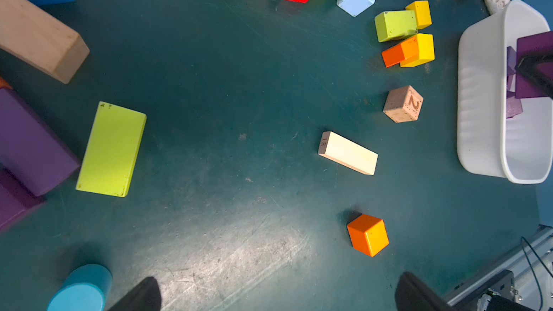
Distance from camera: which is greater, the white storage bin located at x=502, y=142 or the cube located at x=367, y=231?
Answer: the white storage bin
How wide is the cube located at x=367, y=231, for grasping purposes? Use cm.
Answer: 3.9 cm
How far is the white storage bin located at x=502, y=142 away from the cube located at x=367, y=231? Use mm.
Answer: 228 mm
